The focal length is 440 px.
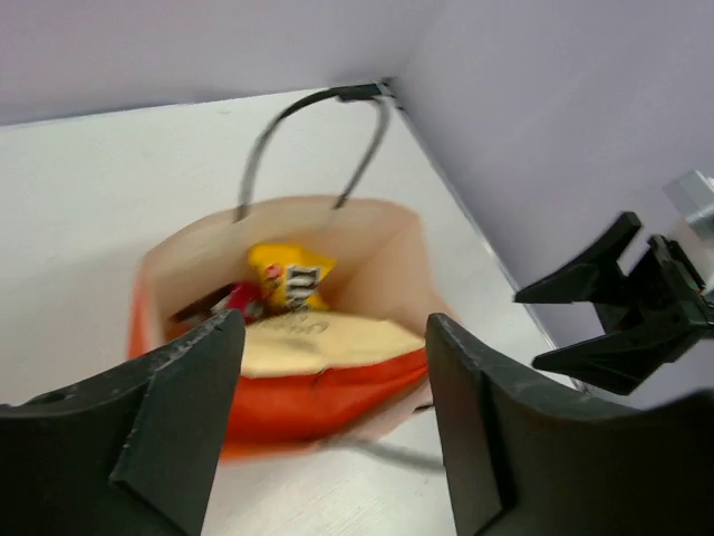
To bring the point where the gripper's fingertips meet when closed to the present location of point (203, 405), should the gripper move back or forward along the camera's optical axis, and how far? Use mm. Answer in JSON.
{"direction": "back", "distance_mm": 39}

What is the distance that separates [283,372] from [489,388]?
201 mm

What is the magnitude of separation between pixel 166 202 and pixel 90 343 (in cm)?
19.0

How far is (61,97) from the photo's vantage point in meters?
0.51

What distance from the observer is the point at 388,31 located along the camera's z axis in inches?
28.38

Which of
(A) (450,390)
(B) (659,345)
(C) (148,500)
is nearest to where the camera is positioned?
(C) (148,500)

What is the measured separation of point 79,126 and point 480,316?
61.1cm

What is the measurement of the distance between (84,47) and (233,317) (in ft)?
1.60

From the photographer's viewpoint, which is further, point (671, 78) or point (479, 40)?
point (479, 40)

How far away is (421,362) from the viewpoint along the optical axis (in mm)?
311

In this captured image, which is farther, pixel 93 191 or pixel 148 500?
pixel 93 191

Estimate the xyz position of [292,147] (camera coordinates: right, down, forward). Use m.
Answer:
(-0.084, -0.188, 0.664)

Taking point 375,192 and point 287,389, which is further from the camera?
point 375,192

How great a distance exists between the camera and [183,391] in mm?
98

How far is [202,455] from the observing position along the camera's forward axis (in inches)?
4.35

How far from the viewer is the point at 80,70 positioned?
0.49 m

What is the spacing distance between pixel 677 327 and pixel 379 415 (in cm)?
21.6

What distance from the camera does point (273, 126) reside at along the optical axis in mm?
661

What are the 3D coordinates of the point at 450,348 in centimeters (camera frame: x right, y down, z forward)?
(2.6, 1.9, 11.1)

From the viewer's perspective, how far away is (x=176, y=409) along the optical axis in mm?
95

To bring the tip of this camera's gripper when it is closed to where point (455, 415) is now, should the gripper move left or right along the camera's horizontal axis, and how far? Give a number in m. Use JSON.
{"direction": "right", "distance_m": 0.031}

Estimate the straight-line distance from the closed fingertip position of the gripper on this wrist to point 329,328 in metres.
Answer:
0.18

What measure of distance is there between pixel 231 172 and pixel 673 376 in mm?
717

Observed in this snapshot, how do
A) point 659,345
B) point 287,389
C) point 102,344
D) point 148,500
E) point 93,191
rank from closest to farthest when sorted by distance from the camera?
1. point 148,500
2. point 287,389
3. point 659,345
4. point 102,344
5. point 93,191

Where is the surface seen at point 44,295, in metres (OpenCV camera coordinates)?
(-0.312, 0.024, 0.444)

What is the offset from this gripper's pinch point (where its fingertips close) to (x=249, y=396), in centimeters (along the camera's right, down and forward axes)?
(-5.2, 5.6, 10.5)

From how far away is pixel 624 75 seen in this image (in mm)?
564
